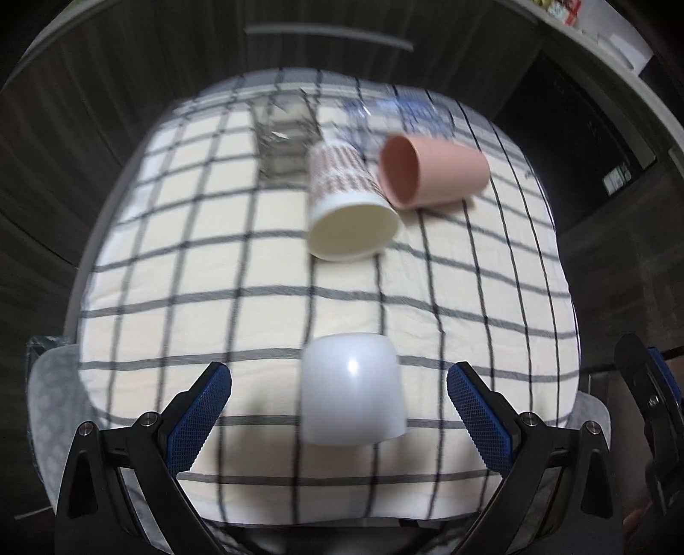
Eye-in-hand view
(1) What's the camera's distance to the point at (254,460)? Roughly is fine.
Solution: 0.16 m
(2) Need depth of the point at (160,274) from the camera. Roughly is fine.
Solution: 0.20 m
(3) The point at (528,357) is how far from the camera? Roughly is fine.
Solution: 0.22 m
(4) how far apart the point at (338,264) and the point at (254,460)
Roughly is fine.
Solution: 0.18 m
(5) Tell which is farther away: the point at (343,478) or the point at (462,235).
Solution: The point at (462,235)
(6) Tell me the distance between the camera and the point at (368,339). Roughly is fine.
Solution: 0.14 m
